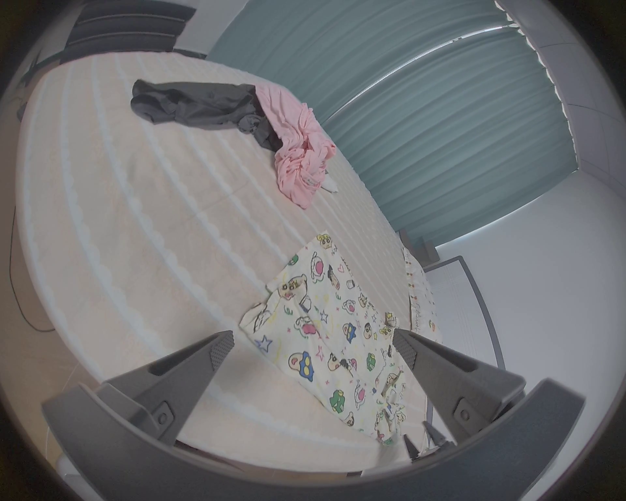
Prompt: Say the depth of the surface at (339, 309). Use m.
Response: 0.373 metres

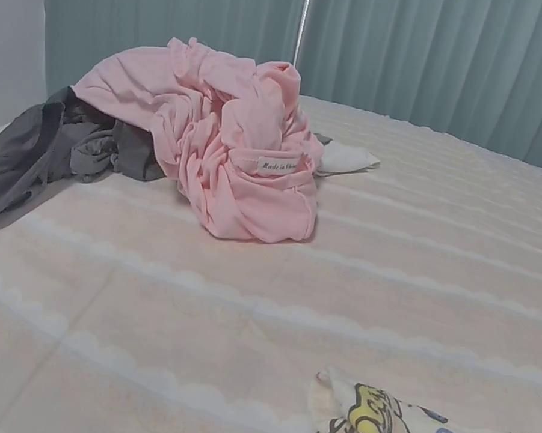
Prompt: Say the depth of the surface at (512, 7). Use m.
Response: 0.947 metres

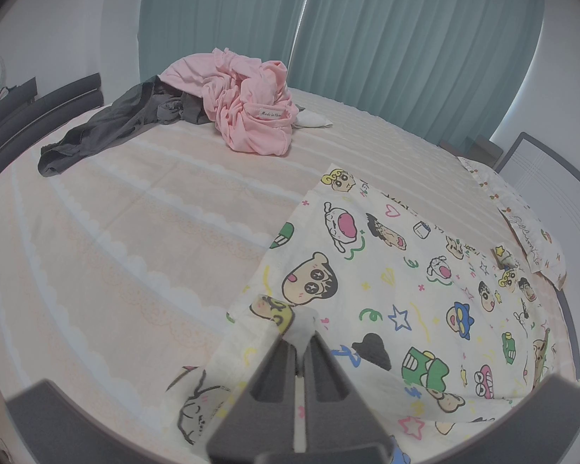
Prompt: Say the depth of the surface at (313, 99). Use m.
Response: 0.765 metres

